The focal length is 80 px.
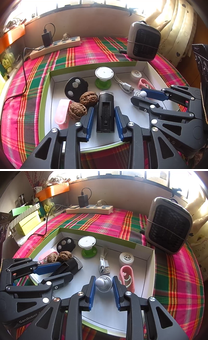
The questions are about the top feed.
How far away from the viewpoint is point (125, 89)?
0.159 meters

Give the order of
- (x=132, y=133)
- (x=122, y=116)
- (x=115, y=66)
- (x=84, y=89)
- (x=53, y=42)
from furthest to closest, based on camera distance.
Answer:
(x=53, y=42) > (x=115, y=66) > (x=84, y=89) > (x=122, y=116) > (x=132, y=133)

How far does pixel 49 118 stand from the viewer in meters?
0.106

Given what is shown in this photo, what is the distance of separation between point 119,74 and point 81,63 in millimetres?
107

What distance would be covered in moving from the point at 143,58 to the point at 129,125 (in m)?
0.247

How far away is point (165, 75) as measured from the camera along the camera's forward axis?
0.728 feet

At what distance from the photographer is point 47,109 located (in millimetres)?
110

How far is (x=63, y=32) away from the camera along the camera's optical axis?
1.119 ft

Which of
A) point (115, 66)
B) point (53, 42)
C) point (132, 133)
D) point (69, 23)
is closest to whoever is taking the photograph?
point (132, 133)

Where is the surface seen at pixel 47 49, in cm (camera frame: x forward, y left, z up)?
(24.7, 23.8, 16.6)

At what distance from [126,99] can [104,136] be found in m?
0.081

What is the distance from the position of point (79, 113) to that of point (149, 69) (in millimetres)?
191

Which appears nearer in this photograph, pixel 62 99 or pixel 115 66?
pixel 62 99

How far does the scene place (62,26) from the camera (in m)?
0.311

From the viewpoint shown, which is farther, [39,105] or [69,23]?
[69,23]

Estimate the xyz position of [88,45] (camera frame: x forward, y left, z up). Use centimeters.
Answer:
(30.8, 6.7, 18.9)

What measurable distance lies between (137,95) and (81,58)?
0.189 m

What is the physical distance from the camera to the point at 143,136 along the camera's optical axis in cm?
6.2

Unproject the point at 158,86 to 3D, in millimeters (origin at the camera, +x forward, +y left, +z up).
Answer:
(162, -131, 3)

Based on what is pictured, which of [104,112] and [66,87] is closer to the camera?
[104,112]

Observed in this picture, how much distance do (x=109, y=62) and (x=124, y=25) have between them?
43.2 centimetres

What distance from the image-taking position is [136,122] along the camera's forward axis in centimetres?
12.3

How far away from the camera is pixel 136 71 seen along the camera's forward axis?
17.6 centimetres
